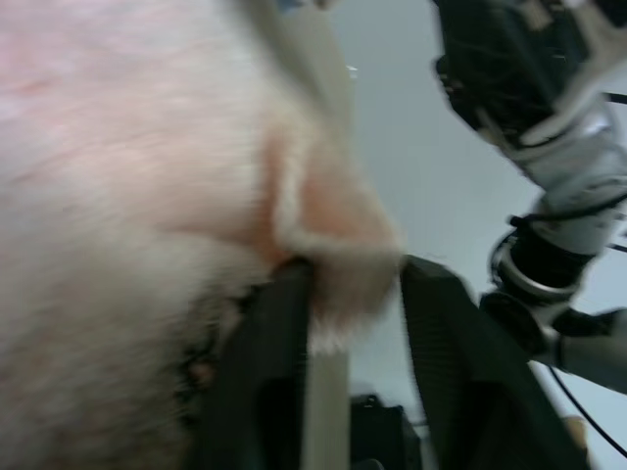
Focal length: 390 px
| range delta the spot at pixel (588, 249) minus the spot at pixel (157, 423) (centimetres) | 21.5 |
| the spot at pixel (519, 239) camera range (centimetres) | 31.9 |
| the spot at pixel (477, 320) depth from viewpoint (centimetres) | 7.0 |
